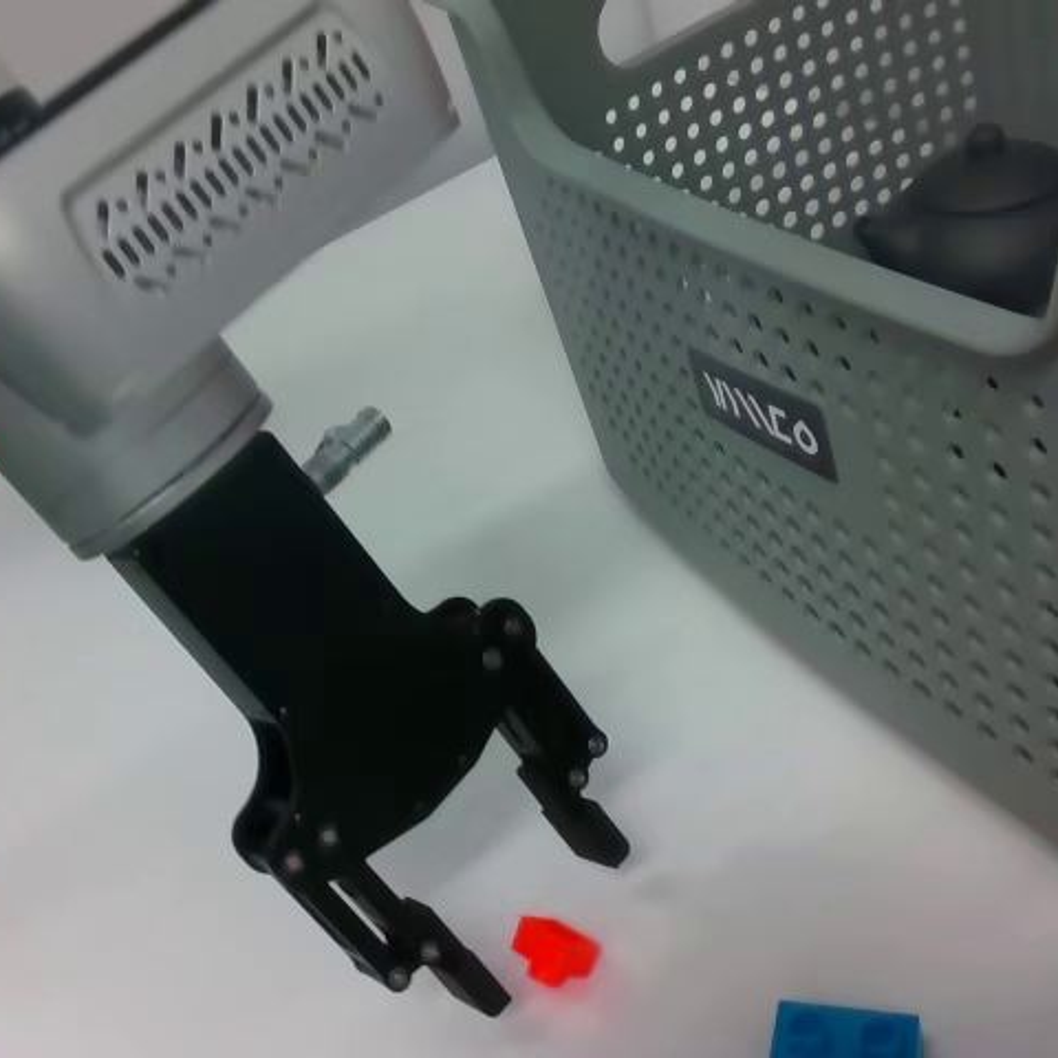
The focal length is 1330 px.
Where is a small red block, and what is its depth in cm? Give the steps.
Position in the image: (554, 951)
Opposite edges: (514, 934), (591, 973)
Span in pixels = √((591 - 514)² + (973 - 934)²) = 86 px
Actual span ≈ 2.2 cm
Depth = focal length × actual span / span in pixels = 1330 × 2.2 / 86 = 34.0 cm
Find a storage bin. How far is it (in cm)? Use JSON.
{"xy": [924, 532], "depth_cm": 28.9}
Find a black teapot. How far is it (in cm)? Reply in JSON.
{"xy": [990, 210], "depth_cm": 46.8}
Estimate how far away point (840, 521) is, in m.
0.319
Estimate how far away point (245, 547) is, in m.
0.273
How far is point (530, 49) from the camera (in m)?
0.448
